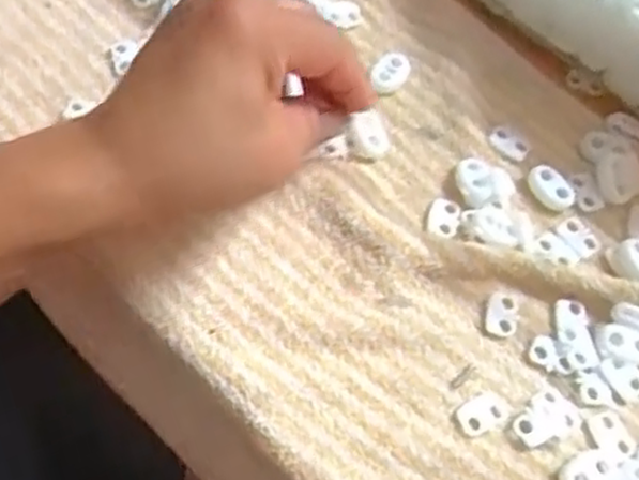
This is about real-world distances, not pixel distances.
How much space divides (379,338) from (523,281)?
0.215ft

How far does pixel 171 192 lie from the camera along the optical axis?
26.1 centimetres

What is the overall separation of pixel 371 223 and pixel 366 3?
0.125 metres

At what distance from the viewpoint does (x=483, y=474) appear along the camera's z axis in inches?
11.69

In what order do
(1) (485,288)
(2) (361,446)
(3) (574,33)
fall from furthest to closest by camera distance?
(3) (574,33) → (1) (485,288) → (2) (361,446)

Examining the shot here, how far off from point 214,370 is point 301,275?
5.3 cm

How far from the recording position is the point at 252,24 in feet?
0.874

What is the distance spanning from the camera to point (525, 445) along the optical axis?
301 mm

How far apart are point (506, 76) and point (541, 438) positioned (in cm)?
17.3

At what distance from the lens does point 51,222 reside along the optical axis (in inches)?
10.08

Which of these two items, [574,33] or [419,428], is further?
[574,33]

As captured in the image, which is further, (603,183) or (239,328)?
(603,183)

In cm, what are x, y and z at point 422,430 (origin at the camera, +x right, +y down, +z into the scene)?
(3.8, 7.1, 30.1)

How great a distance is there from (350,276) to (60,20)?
0.184m

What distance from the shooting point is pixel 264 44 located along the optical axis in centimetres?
26.7

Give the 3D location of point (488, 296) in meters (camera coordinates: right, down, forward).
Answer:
(0.069, 0.023, 0.330)

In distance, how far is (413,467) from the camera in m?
0.295

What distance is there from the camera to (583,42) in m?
0.366

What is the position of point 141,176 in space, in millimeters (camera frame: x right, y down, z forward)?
(-57, -20, 254)

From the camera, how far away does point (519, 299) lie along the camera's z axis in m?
0.330

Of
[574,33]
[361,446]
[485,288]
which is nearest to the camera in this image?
[361,446]

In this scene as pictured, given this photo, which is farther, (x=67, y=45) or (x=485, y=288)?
(x=67, y=45)
